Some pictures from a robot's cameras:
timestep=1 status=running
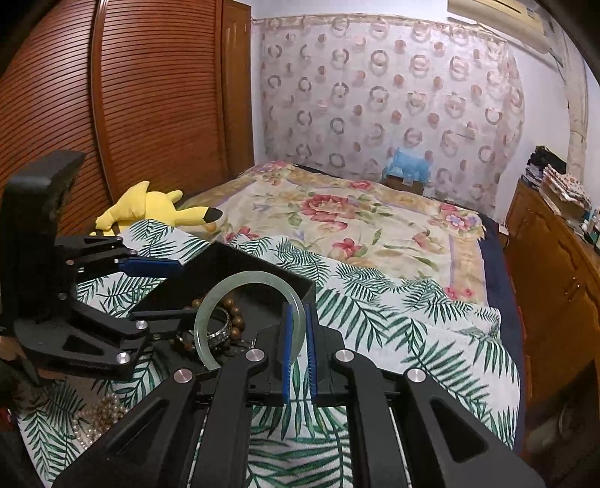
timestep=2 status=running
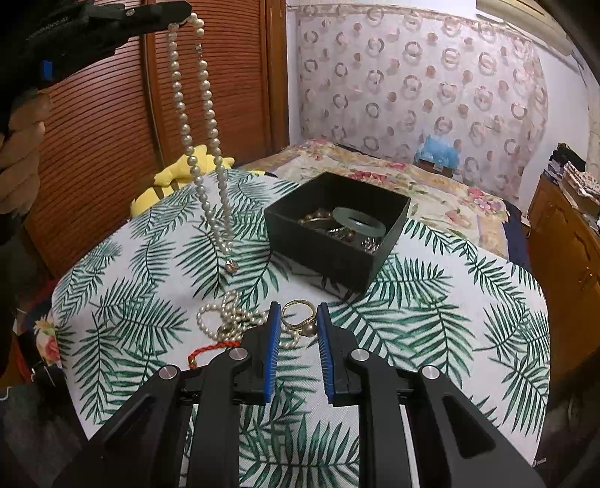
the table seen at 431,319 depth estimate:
0.197 m
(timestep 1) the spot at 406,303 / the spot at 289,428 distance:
0.394 m
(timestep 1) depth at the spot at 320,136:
1.853 m
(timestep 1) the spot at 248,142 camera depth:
2.098 m
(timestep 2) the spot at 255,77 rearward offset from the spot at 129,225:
0.668 m
